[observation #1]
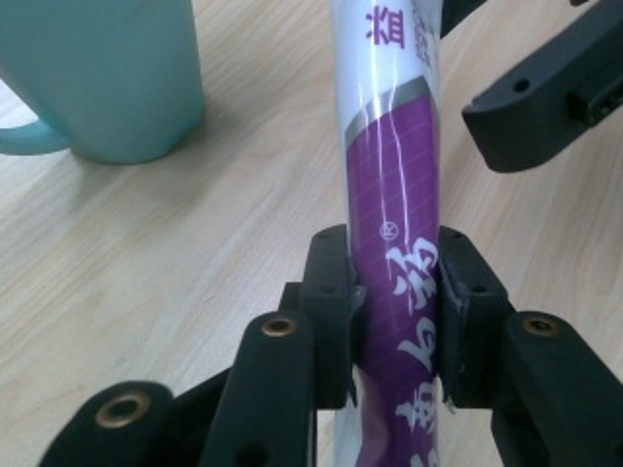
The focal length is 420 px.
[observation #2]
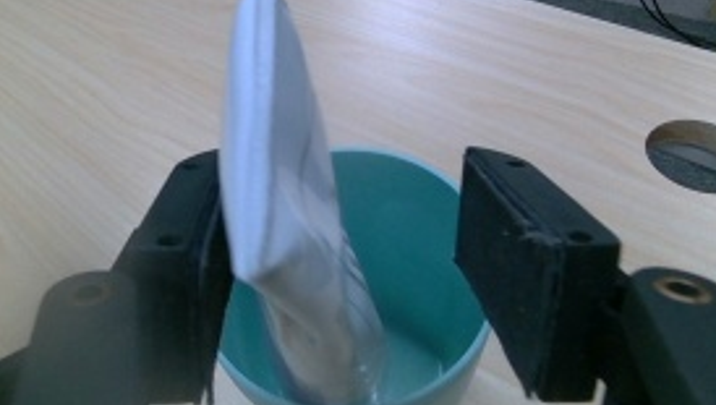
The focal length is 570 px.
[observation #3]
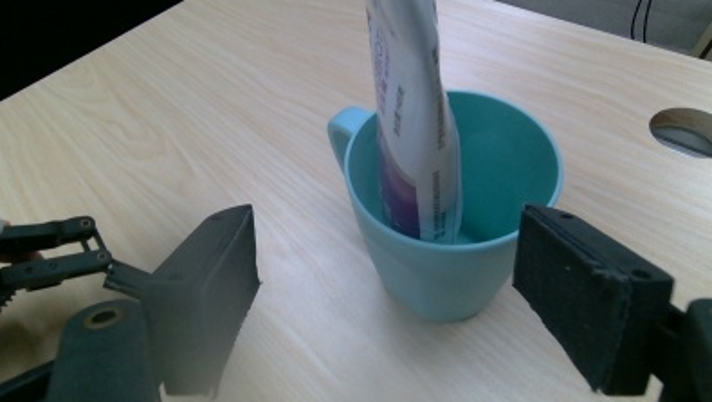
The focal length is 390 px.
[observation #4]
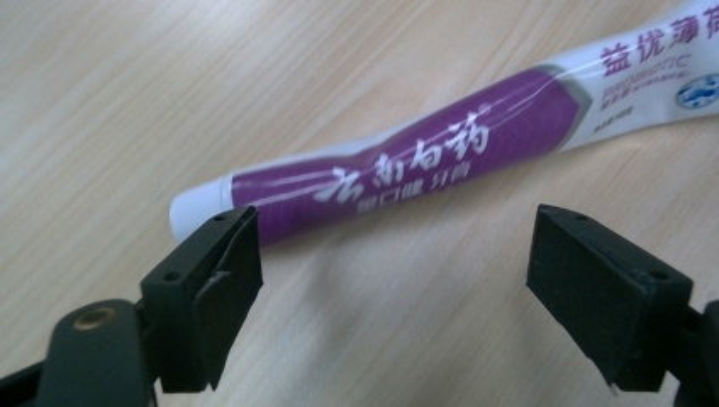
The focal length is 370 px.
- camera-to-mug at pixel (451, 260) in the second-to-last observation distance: 14.4 cm.
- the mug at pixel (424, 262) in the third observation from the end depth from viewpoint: 21.4 cm.
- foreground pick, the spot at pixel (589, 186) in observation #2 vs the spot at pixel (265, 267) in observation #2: The spot at pixel (265, 267) in observation #2.
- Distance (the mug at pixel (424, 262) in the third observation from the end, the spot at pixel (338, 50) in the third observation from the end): 21.4 cm.
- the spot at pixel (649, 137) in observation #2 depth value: 32.1 cm.
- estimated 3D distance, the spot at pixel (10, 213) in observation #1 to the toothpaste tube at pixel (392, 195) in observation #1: 19.6 cm.
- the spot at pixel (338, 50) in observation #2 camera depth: 38.4 cm.
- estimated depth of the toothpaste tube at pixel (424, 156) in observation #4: 12.1 cm.
